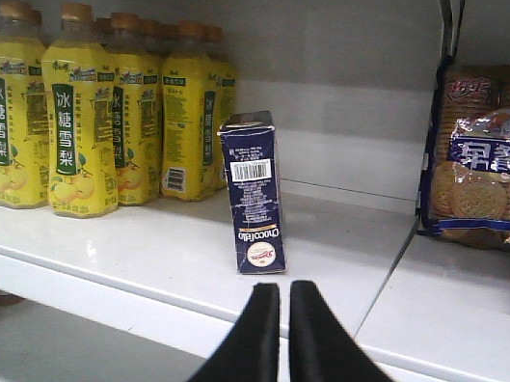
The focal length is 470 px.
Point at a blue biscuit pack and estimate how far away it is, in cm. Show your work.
Position in the image: (247, 135)
Edge pixels: (230, 195), (278, 191)
Size in the image = √((278 - 230)² + (195 - 191)²) = 48 px
Physical size ≈ 3.8 cm
Depth = focal length · physical size / size in the image = 470 · 3.8 / 48 = 37.2 cm
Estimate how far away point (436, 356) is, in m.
0.29
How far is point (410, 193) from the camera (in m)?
0.61
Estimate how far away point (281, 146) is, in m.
0.67
